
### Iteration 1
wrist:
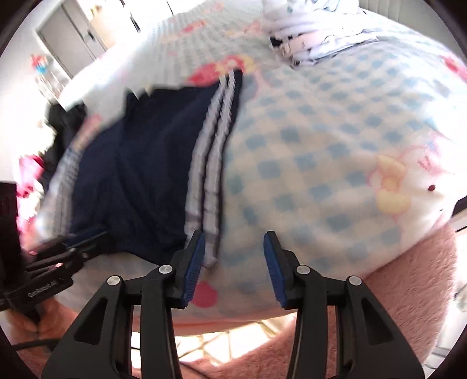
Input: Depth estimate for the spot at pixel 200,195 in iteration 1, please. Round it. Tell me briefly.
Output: 16 cm.

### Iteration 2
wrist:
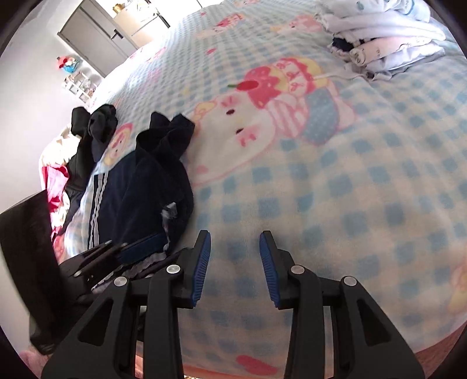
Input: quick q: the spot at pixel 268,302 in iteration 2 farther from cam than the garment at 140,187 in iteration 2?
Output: Nope
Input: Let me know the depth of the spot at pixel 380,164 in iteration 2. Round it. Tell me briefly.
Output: Depth: 10 cm.
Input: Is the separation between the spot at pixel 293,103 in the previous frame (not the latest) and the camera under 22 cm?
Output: Yep
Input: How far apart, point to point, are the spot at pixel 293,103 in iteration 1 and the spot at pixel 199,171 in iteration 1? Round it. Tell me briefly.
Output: It's about 13 cm.
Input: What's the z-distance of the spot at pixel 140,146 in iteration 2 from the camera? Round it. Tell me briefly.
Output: Depth: 19 cm.
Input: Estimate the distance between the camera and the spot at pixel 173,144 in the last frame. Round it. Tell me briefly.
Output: I'd say 20 cm.
